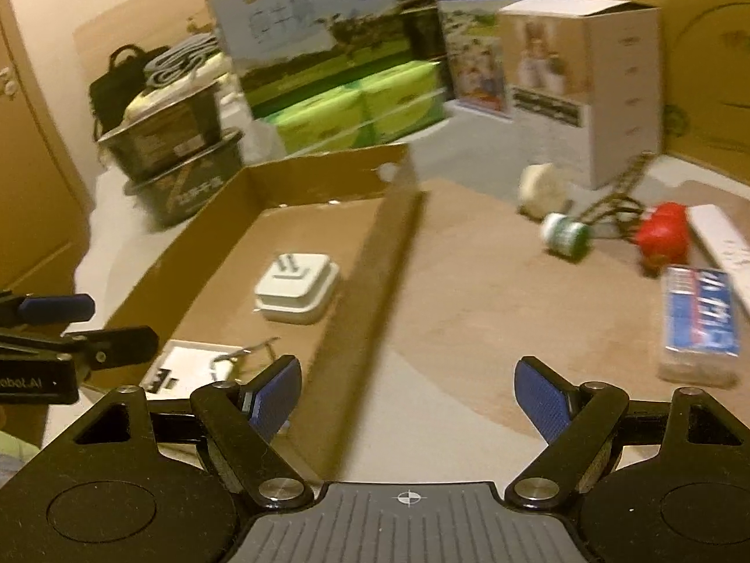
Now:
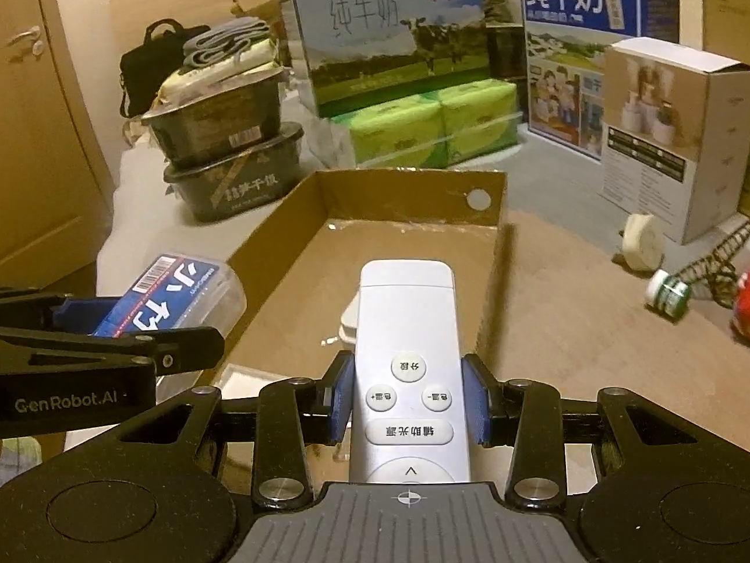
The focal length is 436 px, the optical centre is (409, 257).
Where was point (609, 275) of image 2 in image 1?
[514, 226]
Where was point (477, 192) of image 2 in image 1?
[386, 165]
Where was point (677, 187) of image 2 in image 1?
[577, 133]
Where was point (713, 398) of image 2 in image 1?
[610, 332]
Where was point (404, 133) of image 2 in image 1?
[327, 122]
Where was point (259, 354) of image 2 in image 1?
[203, 329]
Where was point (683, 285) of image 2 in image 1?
[580, 225]
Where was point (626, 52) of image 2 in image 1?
[512, 12]
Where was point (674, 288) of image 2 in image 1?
[568, 228]
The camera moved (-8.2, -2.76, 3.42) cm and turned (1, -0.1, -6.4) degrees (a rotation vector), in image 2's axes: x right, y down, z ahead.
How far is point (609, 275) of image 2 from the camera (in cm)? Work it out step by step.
Match in image 1: (514, 226)
Lens distortion: too large to triangulate
Depth by eye ≈ 36.9 cm
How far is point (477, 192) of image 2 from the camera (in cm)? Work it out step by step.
Match in image 1: (386, 165)
Lens distortion: small
With the camera's turn undone = (386, 165) rotated by (-1, 0.1, 6.4) degrees = (397, 171)
Disparity in x = 397 − 477 = -80 px
Pixels from centre = 397 − 409 = -12 px
Depth = (focal length × move right − pixels from centre × move ahead) / disparity = (436 × (-8.2) − (-12) × 3.42) / (-80) = (-3575.2 − (-41.04)) / (-80) = -3534.16 / (-80) = 44.2 cm
